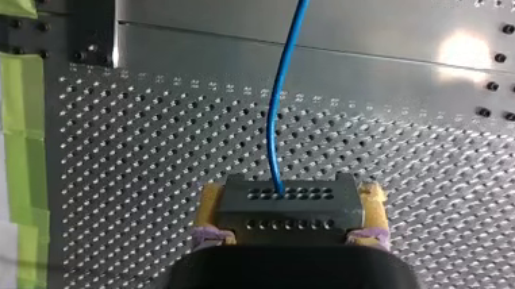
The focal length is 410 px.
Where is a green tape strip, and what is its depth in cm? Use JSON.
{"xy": [20, 68], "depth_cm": 46.3}
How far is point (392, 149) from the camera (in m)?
0.474
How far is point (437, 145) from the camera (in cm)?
46.8
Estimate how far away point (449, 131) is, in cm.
46.2
